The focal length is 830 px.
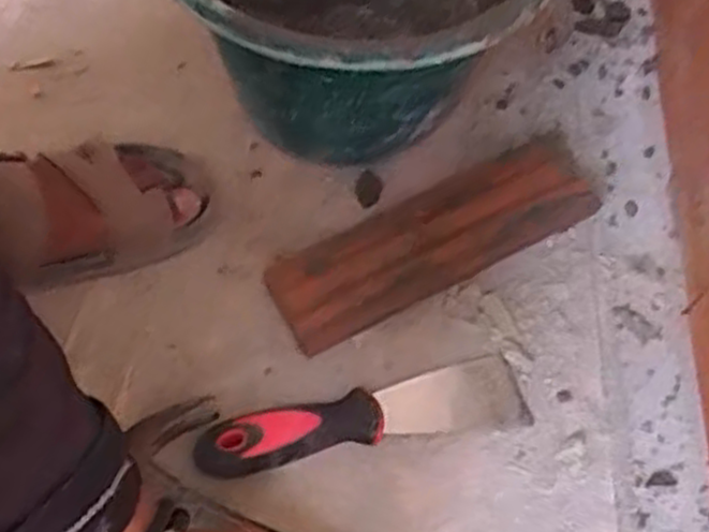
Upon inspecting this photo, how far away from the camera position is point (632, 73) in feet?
2.306

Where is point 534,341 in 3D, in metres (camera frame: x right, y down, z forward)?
(0.114, 0.048, 0.549)

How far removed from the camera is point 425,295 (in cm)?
55.6

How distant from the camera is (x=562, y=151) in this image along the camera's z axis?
0.614 meters

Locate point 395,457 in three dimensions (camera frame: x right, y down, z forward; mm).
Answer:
(23, 112, 499)

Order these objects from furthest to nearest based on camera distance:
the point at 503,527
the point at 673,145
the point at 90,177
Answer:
the point at 673,145, the point at 90,177, the point at 503,527

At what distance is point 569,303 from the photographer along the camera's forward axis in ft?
1.878

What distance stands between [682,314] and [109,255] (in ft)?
1.269

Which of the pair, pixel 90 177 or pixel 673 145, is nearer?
pixel 90 177

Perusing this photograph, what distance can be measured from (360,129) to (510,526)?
25.3cm

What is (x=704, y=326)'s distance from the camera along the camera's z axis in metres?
0.556

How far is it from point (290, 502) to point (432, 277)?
17.5cm

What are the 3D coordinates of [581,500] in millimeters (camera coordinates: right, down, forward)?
(128, 133, 497)

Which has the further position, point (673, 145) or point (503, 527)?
point (673, 145)

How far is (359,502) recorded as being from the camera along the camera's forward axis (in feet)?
1.583

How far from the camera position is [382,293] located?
550 mm

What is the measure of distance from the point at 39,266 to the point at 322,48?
248mm

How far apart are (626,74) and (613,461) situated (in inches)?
13.29

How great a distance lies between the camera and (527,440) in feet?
1.685

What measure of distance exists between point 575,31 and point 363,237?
29.9 centimetres

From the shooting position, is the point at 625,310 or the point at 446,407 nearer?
the point at 446,407

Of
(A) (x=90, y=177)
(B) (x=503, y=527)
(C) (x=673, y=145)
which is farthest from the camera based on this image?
(C) (x=673, y=145)

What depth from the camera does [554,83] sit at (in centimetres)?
67.1
